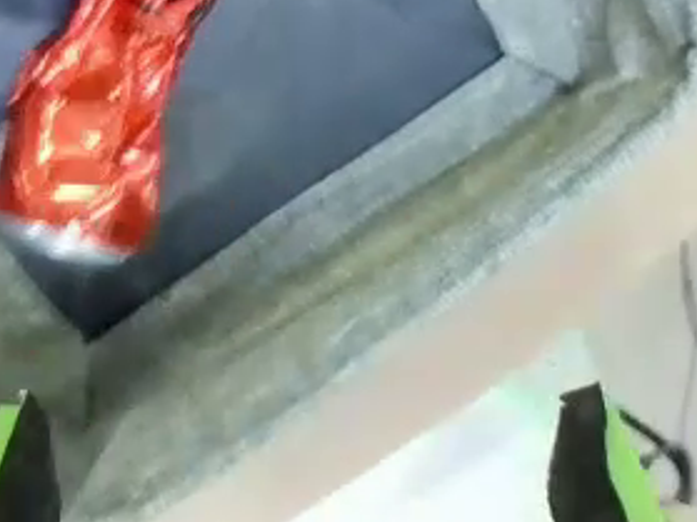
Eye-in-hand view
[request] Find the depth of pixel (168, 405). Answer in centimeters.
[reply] 29.7
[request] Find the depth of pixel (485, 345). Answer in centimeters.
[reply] 40.6
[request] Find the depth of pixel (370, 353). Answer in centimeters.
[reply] 28.5
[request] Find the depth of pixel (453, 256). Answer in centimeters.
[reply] 30.3
